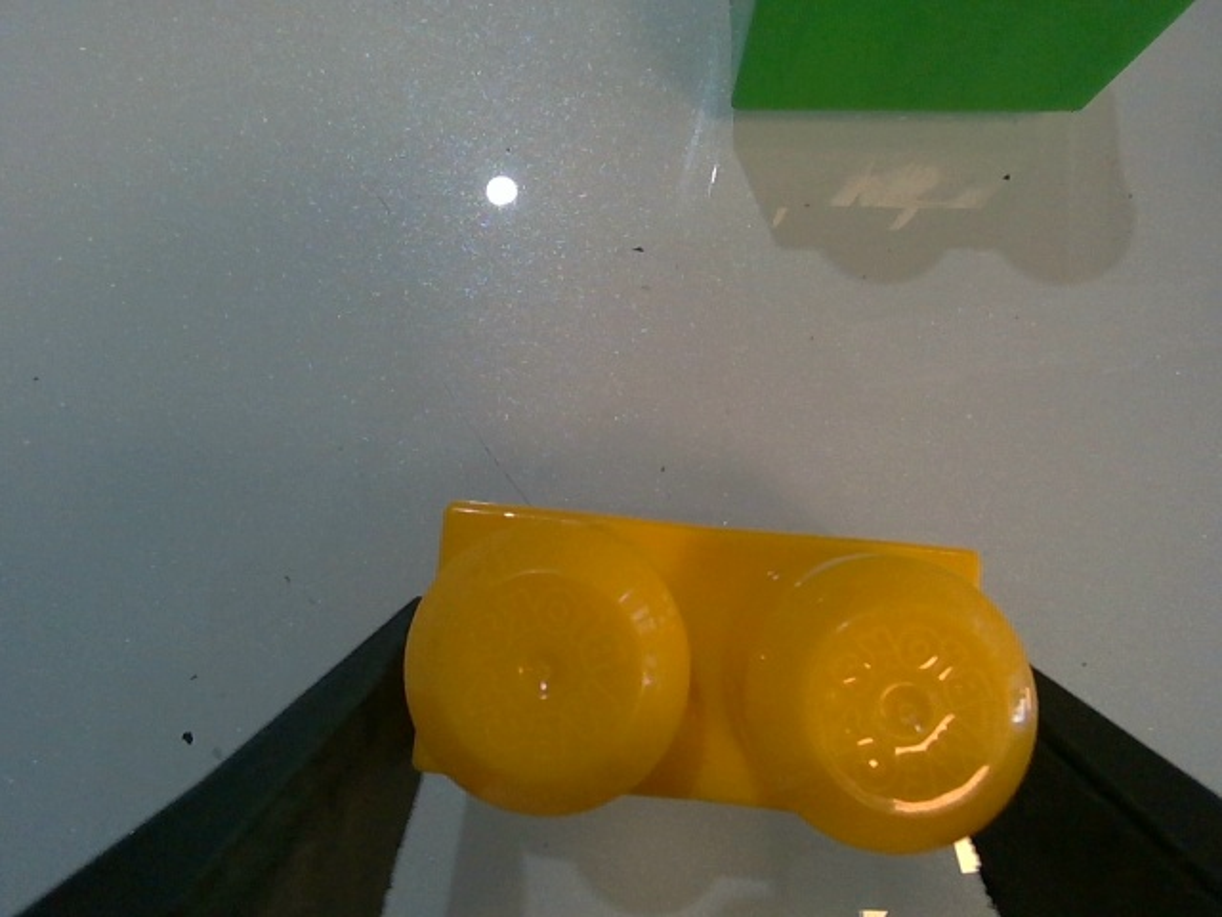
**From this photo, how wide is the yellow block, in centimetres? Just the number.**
2.8

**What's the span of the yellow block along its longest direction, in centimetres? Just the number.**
5.6

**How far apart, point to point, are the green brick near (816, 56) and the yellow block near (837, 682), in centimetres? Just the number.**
10.1

